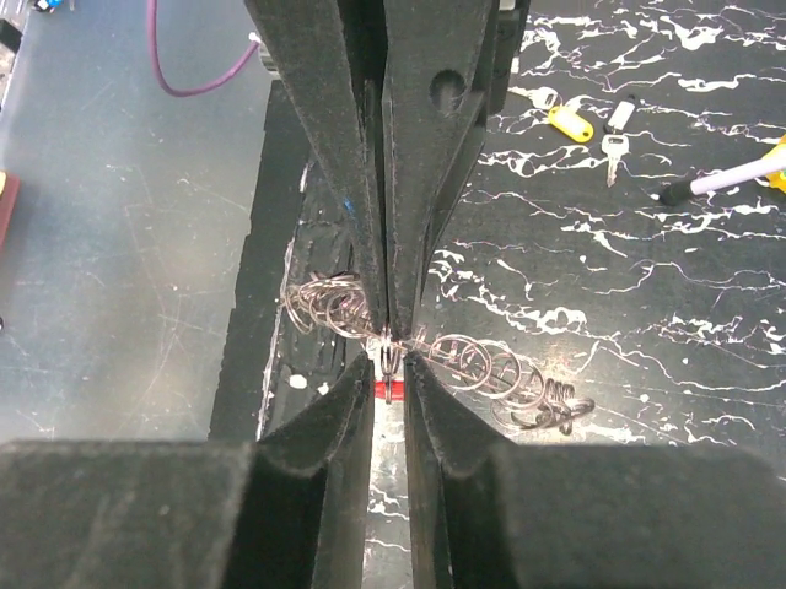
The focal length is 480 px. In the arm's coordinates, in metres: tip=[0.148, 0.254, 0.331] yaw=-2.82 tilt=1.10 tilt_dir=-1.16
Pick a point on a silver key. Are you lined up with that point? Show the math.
Silver key: at (615, 146)
Going straight down, the gripper lands at: (447, 394)
Offset right in the image ≈ 0.170 m
Offset up in the image ≈ 0.238 m
Image right, in the arm's axes = (cos(yaw), sin(yaw)) = (cos(-2.82), sin(-2.82)) = (-0.949, -0.316)
Image up, in the arm's axes = (-sin(yaw), cos(yaw)) = (0.316, -0.949)
Move = offset right × image right + offset up × image up = 0.170 × (-0.949, -0.316) + 0.238 × (0.316, -0.949) = (-0.086, -0.280) m
Goal = tip + move = (0.148, 0.254) + (-0.086, -0.280) = (0.062, -0.026) m
Length of the move = √((-0.086)² + (-0.280)²) = 0.293 m
Lined up (within 0.02 m)? 0.293 ≥ 0.02, so no
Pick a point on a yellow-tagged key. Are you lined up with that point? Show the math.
Yellow-tagged key: at (577, 128)
Going straight down, the gripper lands at: (447, 394)
Offset right in the image ≈ 0.135 m
Offset up in the image ≈ 0.259 m
Image right, in the arm's axes = (cos(yaw), sin(yaw)) = (cos(-2.82), sin(-2.82)) = (-0.949, -0.316)
Image up, in the arm's axes = (-sin(yaw), cos(yaw)) = (0.316, -0.949)
Move = offset right × image right + offset up × image up = 0.135 × (-0.949, -0.316) + 0.259 × (0.316, -0.949) = (-0.046, -0.288) m
Goal = tip + move = (0.148, 0.254) + (-0.046, -0.288) = (0.102, -0.034) m
Length of the move = √((-0.046)² + (-0.288)²) = 0.292 m
Lined up (within 0.02 m)? 0.292 ≥ 0.02, so no
